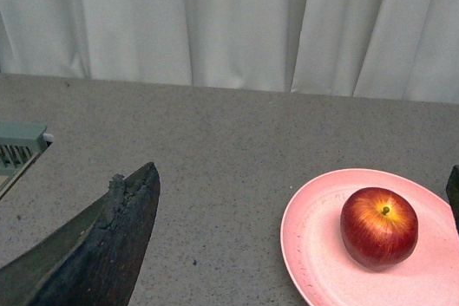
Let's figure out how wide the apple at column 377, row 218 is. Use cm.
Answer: 7.7 centimetres
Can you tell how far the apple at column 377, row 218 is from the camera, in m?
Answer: 0.346 metres
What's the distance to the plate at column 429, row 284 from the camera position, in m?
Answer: 0.361 metres
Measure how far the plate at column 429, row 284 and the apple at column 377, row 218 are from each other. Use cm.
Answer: 9.7 centimetres
